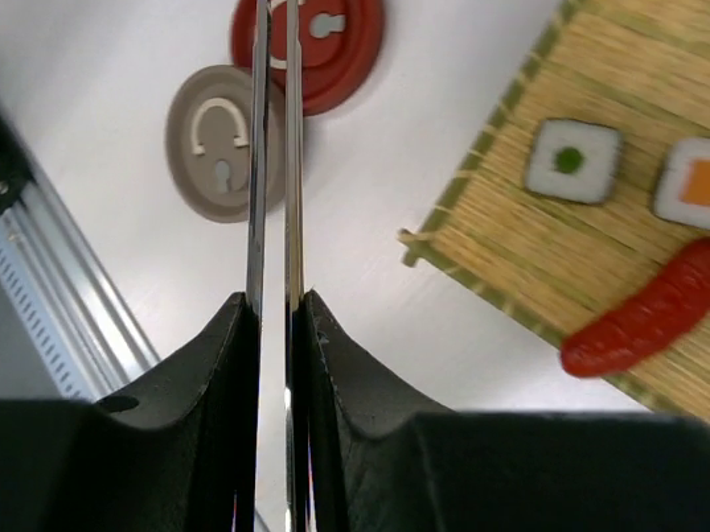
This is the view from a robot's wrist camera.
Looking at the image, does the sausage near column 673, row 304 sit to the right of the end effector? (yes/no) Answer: yes
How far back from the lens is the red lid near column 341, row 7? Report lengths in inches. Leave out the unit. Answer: 13.5
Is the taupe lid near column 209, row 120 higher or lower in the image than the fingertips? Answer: higher
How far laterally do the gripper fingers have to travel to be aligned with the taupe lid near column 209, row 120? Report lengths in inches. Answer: 2.1 to the left
